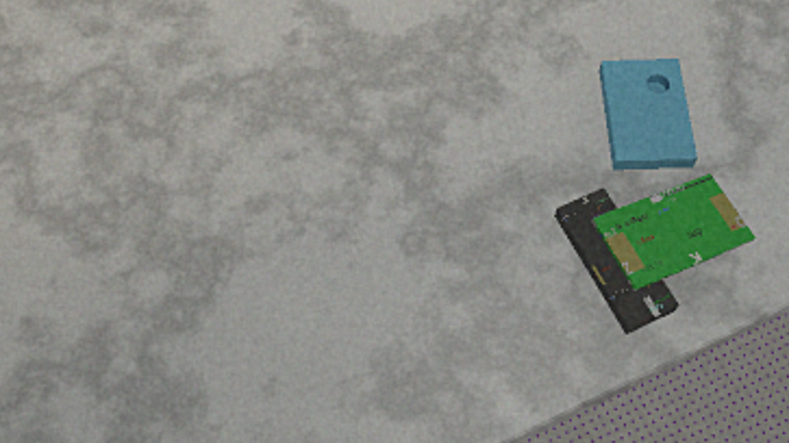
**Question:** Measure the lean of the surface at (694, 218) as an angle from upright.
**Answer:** About 81°

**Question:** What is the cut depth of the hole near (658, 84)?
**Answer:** About 1.1 cm

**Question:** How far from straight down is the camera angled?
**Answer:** About 26°

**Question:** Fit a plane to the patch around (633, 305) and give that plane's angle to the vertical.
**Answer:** About 89°

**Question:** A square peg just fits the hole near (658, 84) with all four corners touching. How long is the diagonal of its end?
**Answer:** About 1.9 cm

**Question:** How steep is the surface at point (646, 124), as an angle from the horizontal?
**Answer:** About 0°

